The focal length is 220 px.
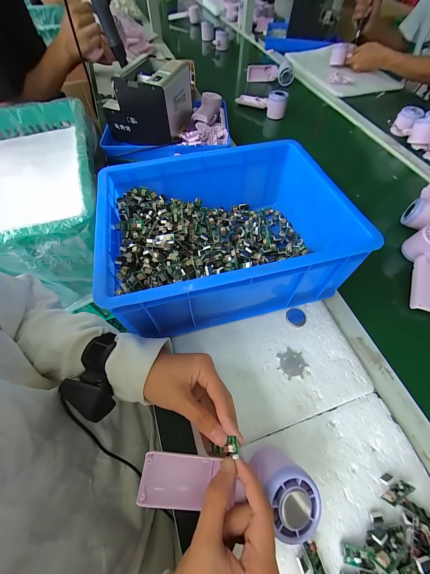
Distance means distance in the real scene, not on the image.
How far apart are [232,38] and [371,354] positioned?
1544 mm

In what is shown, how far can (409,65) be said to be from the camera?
77.3cm

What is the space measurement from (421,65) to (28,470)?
1.405 meters

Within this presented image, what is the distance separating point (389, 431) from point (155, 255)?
14.47 inches

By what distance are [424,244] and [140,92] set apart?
622 mm

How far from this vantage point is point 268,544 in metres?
0.172

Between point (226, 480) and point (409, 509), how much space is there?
211 millimetres

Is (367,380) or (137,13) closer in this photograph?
(367,380)

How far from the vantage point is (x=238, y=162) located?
0.390m

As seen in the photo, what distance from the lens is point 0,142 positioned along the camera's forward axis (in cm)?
56.7

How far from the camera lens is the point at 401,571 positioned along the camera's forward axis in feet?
0.684

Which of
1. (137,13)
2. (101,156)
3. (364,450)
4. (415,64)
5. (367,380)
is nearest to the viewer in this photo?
(364,450)

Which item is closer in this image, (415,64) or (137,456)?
(137,456)

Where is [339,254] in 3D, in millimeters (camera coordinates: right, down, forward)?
(142, -38, 256)

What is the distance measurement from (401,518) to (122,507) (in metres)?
0.333

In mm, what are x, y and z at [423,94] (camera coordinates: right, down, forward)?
(780, -723, 834)

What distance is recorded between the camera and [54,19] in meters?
1.101

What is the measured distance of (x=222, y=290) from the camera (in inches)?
10.35

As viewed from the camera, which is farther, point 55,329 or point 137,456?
point 137,456

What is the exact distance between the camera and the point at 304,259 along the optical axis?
256mm

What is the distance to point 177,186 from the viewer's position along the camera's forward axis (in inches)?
16.14

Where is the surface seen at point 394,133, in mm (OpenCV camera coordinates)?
(510, -437, 633)

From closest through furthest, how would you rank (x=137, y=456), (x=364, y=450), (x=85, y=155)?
(x=364, y=450)
(x=137, y=456)
(x=85, y=155)
